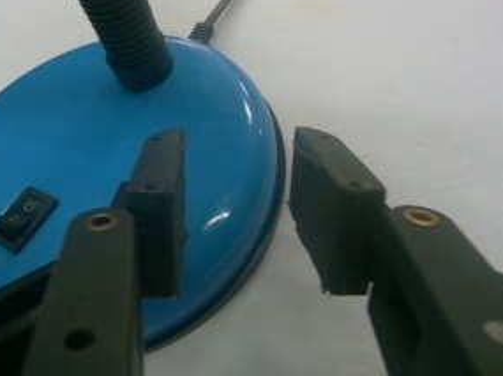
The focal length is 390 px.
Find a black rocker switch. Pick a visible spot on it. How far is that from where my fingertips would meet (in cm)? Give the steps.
Where the fingertips would meet: pixel (241, 186), depth ~ 11.2 cm
Black rocker switch: pixel (18, 223), depth ~ 12.2 cm
Ahead = object depth - fingertip depth = 12.2 - 11.2 = 1.0 cm
Right of the fingertips ~ -7.0 cm
Down from the fingertips ~ 1.3 cm
Total distance = sqrt(ahead**2 + right**2 + down**2) = sqrt(1.0**2 + (-7.0)**2 + 1.3**2) = 7.2 cm
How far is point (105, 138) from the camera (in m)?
0.139
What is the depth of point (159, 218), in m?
0.076
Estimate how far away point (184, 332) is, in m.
0.118
